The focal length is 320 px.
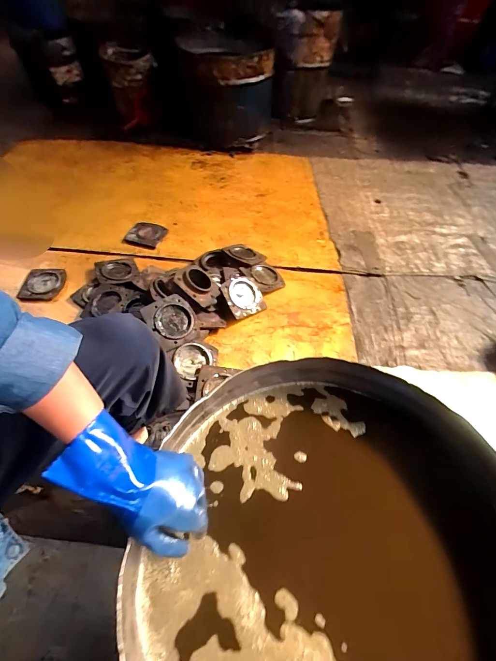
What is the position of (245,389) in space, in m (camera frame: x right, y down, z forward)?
(-0.004, 0.118, 0.644)

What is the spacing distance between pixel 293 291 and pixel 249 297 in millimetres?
228

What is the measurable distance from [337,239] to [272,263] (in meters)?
0.43

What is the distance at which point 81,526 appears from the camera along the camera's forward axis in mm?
763

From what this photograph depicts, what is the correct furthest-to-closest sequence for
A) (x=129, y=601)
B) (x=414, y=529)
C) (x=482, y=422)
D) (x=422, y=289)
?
(x=422, y=289) > (x=482, y=422) > (x=414, y=529) > (x=129, y=601)

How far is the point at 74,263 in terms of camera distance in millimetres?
1562

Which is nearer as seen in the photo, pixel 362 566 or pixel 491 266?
pixel 362 566

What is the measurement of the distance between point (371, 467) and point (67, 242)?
204.9 centimetres

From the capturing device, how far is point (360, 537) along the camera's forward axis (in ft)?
2.01

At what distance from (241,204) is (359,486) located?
215.7 cm

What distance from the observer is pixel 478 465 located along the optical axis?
0.52 metres

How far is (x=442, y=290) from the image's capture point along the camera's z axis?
143.9 centimetres

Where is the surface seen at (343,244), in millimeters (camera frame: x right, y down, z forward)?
(508, -454, 1690)

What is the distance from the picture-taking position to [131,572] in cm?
47.4

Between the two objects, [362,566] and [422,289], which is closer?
[362,566]

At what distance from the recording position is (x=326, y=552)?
62.2cm

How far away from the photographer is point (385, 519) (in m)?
0.60

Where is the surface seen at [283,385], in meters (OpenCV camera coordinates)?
(0.075, 0.116, 0.672)

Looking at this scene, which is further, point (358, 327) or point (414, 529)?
point (358, 327)

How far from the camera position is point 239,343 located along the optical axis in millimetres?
1172

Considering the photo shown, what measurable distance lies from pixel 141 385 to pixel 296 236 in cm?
151.3

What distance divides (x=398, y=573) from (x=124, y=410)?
0.56 m

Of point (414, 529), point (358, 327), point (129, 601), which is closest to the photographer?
point (129, 601)
